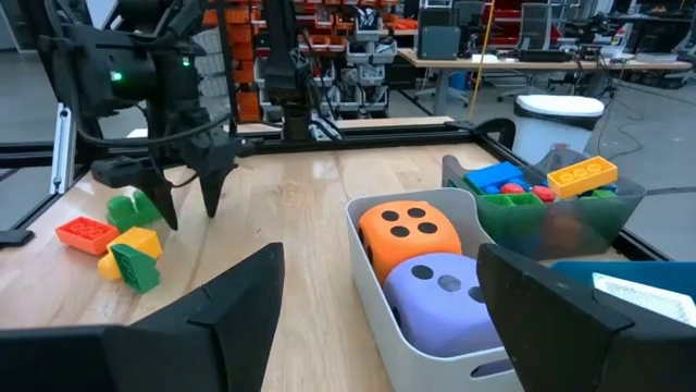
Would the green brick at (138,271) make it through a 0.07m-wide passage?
Yep
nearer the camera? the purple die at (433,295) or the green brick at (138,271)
The purple die
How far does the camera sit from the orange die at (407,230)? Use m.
0.308m
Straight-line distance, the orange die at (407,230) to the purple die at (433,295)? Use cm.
7.9cm
